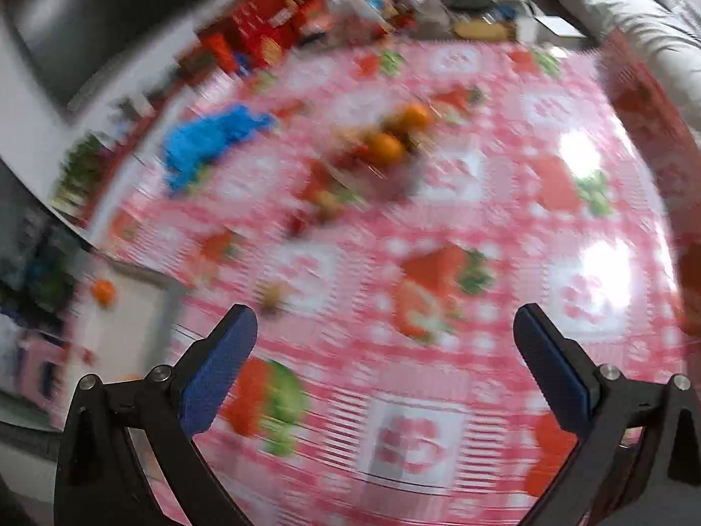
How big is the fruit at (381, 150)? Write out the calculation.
True size: about 3.3 cm
Edges: (369, 152), (403, 147)
Size in the image = sqrt((403 - 369)^2 + (152 - 147)^2) = 34 px
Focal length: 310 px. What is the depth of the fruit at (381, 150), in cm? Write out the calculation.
Distance from the camera = focal length * true size / size in the image = 310 * 3.3 / 34 = 30.1 cm
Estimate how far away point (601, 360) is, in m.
0.171
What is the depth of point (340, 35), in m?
0.664
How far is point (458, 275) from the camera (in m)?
0.241
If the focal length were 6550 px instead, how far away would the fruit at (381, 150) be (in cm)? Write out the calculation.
Distance from the camera = focal length * true size / size in the image = 6550 * 3.3 / 34 = 635.7 cm
